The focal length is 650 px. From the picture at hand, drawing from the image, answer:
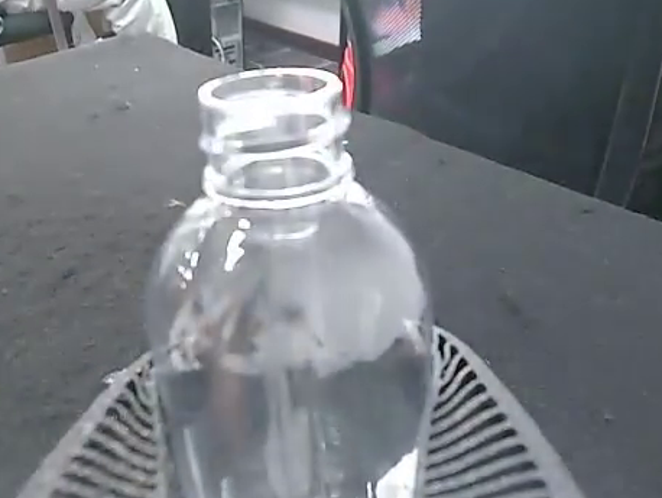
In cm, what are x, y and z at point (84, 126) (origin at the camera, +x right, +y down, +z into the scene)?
(-19.1, -9.5, 50.7)

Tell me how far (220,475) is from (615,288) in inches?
12.17

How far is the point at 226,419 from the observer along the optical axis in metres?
0.10

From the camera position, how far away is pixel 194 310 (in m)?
0.10

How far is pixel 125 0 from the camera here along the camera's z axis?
1772 millimetres

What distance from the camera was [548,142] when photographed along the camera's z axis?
76.2 cm

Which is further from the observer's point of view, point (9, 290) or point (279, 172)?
point (9, 290)

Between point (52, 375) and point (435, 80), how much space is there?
647mm

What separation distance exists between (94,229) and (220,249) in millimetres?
325

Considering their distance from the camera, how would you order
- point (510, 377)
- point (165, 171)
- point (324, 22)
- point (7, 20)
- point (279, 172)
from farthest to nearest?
point (324, 22), point (7, 20), point (165, 171), point (510, 377), point (279, 172)

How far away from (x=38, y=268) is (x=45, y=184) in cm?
9.5

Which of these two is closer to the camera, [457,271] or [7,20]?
[457,271]

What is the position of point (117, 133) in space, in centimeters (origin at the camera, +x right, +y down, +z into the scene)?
(-16.3, -8.8, 50.1)

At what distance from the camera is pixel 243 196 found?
98 mm

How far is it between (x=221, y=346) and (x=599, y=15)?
0.68 metres

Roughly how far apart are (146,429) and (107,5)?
1873mm

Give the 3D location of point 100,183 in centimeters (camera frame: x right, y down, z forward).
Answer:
(-15.6, -4.5, 44.3)

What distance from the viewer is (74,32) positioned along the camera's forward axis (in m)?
1.74

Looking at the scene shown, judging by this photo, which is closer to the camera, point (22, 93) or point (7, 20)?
point (22, 93)

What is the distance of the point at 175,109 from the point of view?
0.54m

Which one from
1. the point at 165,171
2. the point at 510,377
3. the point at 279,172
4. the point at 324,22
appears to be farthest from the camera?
the point at 324,22

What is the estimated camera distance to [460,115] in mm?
825

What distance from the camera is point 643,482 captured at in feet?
0.87
